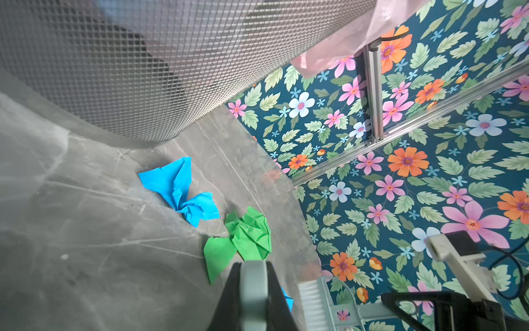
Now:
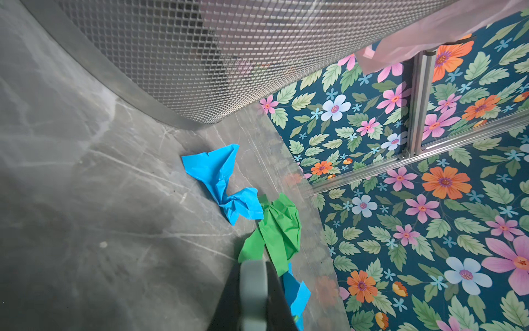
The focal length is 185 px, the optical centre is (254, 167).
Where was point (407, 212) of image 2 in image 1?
[377, 193]
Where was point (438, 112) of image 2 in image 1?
[394, 99]
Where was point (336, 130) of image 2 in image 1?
[306, 125]
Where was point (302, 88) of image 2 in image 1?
[266, 89]
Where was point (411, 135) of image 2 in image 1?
[373, 122]
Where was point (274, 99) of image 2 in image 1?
[242, 103]
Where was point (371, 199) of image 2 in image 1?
[346, 185]
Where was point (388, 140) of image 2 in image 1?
[354, 128]
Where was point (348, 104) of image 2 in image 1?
[312, 100]
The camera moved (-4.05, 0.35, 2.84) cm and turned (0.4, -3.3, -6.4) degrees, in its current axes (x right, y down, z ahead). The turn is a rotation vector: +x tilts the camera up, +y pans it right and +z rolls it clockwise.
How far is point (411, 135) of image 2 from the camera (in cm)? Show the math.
Same point in image 1: (373, 122)
Lens distortion: small
Corrected for the turn = (373, 122) rotated by (-0.4, 3.3, 6.4) degrees = (393, 136)
Shift in x = 393 - 411 = -18 px
Pixels from centre = 393 - 254 = 139 px
Depth = (focal length * move right - pixels from centre * move ahead) / shift = (185 * (-4.05) - 139 * 2.84) / (-18) = (-749.25 - 394.76) / (-18) = -1144.01 / (-18) = 63.6 cm
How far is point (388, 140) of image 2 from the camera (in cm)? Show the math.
Same point in image 1: (354, 128)
Lens distortion: small
Corrected for the turn = (354, 128) rotated by (-0.4, 3.3, 6.4) degrees = (372, 140)
Shift in x = 372 - 388 = -16 px
Pixels from centre = 372 - 254 = 118 px
Depth = (focal length * move right - pixels from centre * move ahead) / shift = (185 * (-4.05) - 118 * 2.84) / (-16) = (-749.25 - 335.12) / (-16) = -1084.37 / (-16) = 67.8 cm
